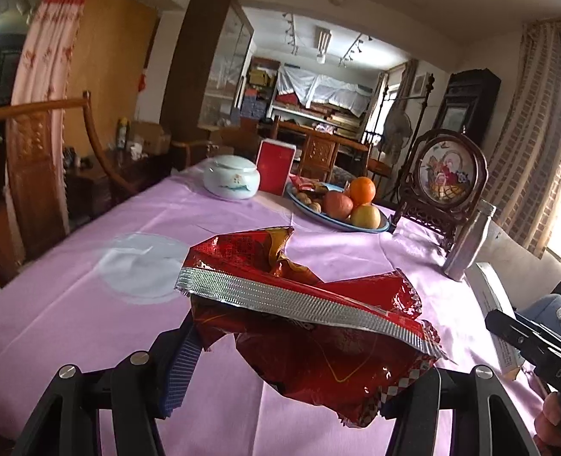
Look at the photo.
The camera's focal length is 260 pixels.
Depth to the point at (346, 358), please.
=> 74 mm
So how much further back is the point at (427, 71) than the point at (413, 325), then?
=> 2277 mm
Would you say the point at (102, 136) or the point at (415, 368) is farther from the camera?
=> the point at (102, 136)
